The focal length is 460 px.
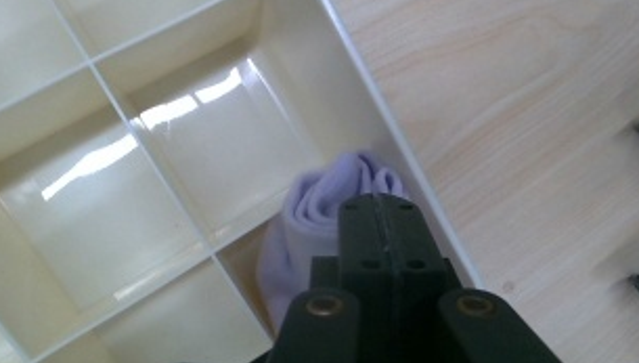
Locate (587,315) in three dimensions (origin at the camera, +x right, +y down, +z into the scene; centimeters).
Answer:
(13.9, 6.9, 22.7)

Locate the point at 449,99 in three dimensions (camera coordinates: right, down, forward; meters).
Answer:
(0.060, -0.037, 0.209)

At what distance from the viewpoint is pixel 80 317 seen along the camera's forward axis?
16.6 cm

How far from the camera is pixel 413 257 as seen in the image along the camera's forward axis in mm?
79

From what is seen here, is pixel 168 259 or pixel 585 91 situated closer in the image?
pixel 168 259

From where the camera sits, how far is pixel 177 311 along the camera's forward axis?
0.587 ft

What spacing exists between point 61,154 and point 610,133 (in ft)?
0.829

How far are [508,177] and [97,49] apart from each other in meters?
0.185

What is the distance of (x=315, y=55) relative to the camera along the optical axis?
0.139 meters

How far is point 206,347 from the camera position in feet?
0.596

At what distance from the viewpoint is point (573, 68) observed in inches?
8.85

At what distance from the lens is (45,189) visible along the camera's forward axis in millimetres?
169

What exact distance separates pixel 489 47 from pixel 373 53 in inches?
2.28

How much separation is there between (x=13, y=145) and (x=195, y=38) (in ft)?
0.237

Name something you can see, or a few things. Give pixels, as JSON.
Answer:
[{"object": "rolled lilac cloth", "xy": [306, 227]}]

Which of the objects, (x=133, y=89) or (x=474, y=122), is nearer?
(x=133, y=89)

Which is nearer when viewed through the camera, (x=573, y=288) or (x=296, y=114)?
(x=296, y=114)

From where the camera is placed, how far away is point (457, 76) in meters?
0.210
